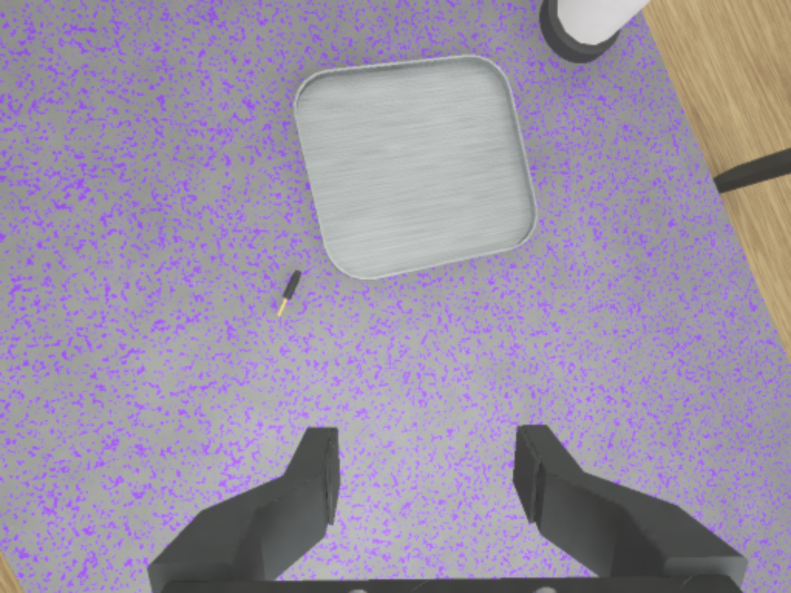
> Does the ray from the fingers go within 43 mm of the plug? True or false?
False.
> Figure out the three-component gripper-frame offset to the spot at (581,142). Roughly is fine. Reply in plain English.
199 mm to the right, 127 mm up and 367 mm forward from the fingertips.
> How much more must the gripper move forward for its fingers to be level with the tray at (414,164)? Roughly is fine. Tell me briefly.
That'd be 317 mm.
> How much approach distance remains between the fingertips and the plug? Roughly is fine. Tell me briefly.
Still 251 mm.
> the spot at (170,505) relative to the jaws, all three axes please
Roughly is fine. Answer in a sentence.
Go 206 mm to the left, 190 mm down and 183 mm forward.
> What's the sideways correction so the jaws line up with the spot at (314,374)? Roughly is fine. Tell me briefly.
85 mm to the left or so.
